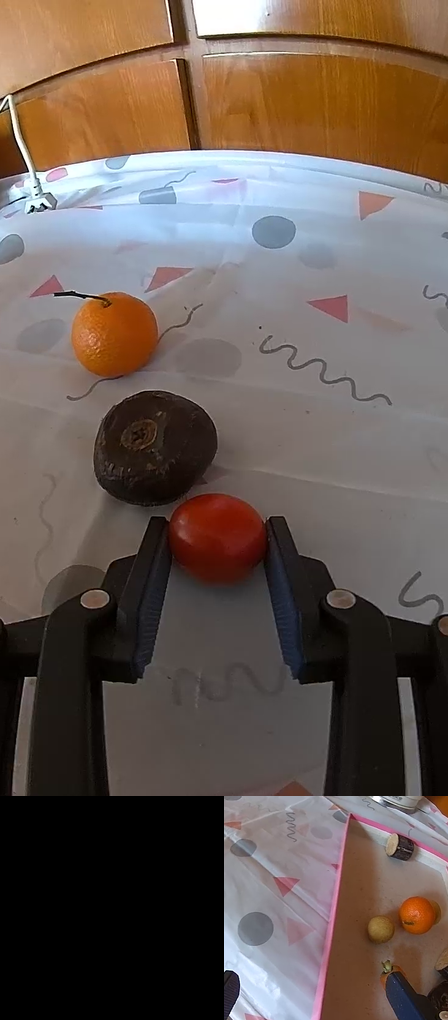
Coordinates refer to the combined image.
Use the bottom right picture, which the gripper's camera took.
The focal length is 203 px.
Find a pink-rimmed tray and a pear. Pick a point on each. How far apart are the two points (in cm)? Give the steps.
Pink-rimmed tray: pixel (330, 930), depth ≈ 14.9 cm
Pear: pixel (380, 929), depth ≈ 16.9 cm
Difference across the image ≈ 4.6 cm
Depth difference = 16.9 − 14.9 = 2.0 cm
Total distance = √(difference across the image² + depth difference²) = √(4.6² + 2.0²) = 5.0 cm
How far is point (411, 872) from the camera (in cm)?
25.8
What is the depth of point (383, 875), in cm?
23.7
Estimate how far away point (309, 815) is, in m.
0.28
